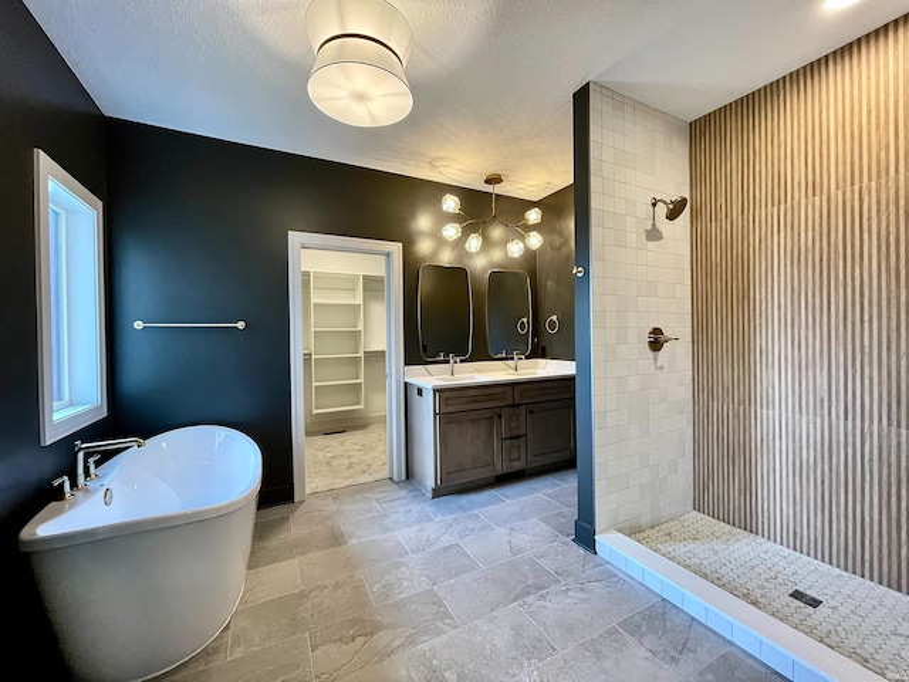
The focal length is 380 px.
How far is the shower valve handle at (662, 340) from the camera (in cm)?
236.3
